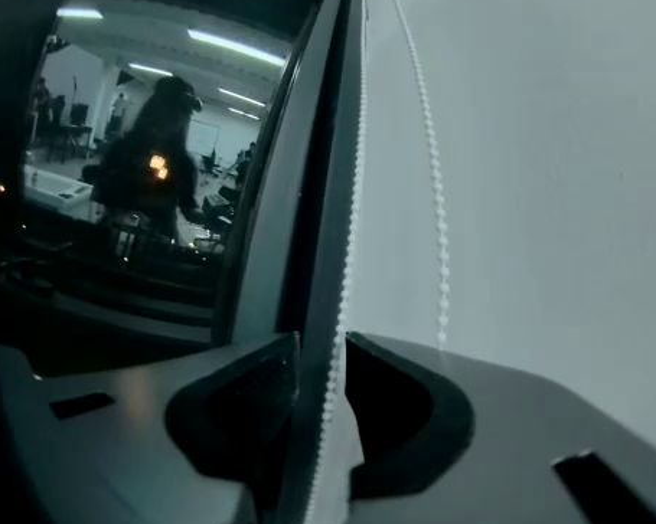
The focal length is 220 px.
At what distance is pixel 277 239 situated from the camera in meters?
0.155

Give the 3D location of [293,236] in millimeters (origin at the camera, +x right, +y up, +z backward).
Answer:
(-26, 18, -159)

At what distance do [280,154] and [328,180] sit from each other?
0.048 metres

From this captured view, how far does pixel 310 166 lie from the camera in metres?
0.165

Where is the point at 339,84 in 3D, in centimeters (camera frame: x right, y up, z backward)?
(1.3, 16.7, -16.5)

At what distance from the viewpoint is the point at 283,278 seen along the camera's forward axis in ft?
0.507

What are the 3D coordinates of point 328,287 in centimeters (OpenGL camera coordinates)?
(0.0, -1.7, -14.9)

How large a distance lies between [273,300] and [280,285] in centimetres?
1.2

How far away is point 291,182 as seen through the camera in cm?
16.2

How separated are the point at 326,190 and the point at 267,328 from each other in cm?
10.8

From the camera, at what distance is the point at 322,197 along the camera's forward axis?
0.486 ft

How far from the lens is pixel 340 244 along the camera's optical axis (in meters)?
0.151

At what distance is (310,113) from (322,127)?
2.4 cm

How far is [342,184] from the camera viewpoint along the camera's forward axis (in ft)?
0.501

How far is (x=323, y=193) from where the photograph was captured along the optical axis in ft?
0.487

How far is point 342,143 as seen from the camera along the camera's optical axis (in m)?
0.156

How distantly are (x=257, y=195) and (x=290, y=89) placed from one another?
0.116 metres
